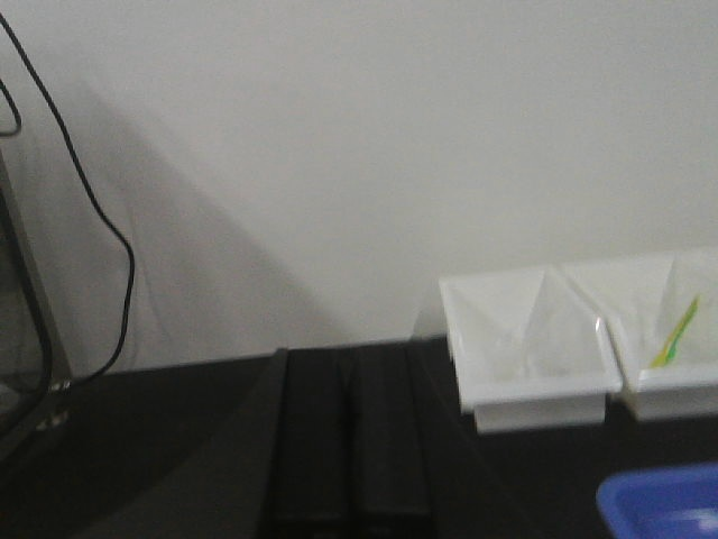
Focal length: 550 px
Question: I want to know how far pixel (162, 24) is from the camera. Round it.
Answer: About 31 inches

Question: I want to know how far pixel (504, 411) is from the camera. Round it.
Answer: About 23 inches

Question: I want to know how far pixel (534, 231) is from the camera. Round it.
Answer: About 31 inches

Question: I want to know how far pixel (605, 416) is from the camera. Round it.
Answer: About 23 inches

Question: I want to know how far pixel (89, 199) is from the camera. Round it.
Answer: About 34 inches

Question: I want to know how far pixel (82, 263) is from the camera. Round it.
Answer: About 35 inches

